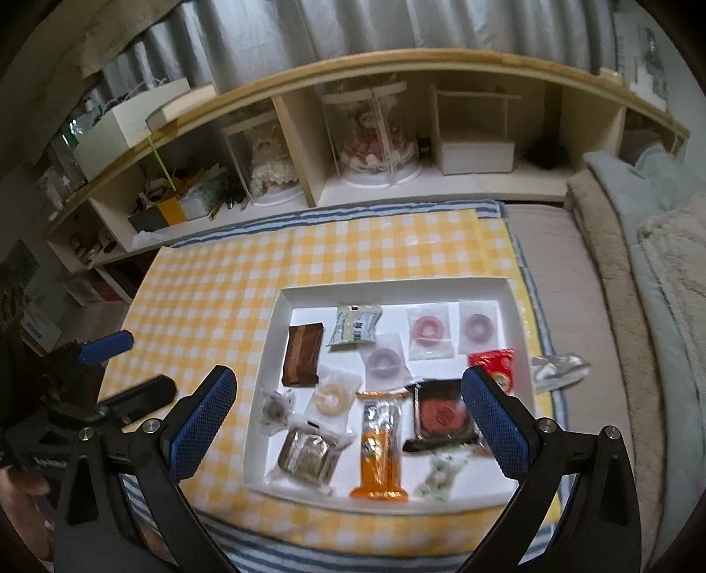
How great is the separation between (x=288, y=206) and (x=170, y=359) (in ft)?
1.29

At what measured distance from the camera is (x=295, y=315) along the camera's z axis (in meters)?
0.40

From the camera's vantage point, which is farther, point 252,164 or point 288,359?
point 252,164

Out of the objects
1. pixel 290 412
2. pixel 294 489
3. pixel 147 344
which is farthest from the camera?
pixel 147 344

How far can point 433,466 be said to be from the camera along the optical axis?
23.6cm

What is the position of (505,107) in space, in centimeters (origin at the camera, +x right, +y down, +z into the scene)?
(33.9, -39.0, 41.2)

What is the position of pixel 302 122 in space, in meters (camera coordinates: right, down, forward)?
(-0.086, -0.323, 0.451)

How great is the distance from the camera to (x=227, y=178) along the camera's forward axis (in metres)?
0.71

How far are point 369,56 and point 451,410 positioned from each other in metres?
0.48

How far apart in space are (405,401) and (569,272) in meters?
0.36

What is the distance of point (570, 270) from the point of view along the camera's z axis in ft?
1.15

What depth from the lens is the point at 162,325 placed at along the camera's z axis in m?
0.43

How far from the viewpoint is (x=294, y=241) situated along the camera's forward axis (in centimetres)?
47.8

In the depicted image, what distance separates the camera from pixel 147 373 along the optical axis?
14.75 inches

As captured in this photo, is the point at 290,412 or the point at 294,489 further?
the point at 290,412

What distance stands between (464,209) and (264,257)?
0.37 m

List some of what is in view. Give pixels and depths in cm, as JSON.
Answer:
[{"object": "brown bar", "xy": [302, 354], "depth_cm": 34.9}, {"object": "orange packet", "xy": [379, 459], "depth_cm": 24.0}, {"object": "white tray", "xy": [282, 304], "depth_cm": 37.6}, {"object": "red packet", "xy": [496, 363], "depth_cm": 27.5}, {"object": "silver packet", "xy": [304, 455], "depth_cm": 25.3}, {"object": "low wooden shelf", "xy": [308, 158], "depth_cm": 48.7}]

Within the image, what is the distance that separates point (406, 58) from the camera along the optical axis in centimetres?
29.0
